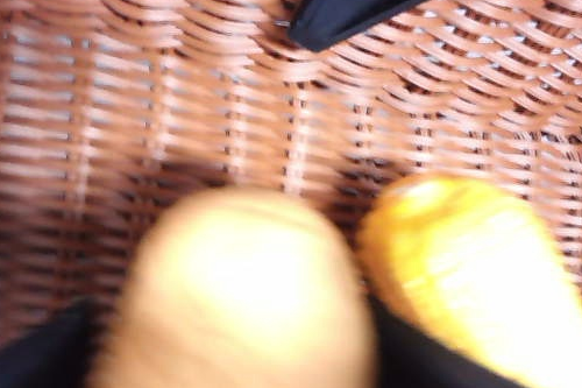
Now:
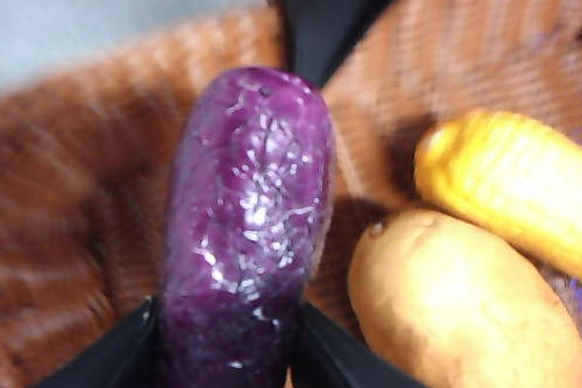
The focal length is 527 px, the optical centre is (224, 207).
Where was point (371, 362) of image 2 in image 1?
on the gripper
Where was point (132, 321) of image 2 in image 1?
on the gripper
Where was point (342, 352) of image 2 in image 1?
on the gripper
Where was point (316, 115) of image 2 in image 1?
moved
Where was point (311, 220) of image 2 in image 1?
moved
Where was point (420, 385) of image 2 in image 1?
on the gripper
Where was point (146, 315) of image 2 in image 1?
on the gripper
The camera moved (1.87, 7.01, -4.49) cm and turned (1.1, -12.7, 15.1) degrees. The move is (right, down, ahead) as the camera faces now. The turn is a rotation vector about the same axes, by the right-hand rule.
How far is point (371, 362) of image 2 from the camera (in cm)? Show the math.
In image 1: it moves with the camera, so can't triangulate
Depth by eye ≈ 9.5 cm
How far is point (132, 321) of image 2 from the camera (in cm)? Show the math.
In image 1: it moves with the camera, so can't triangulate
Depth by eye ≈ 11.4 cm
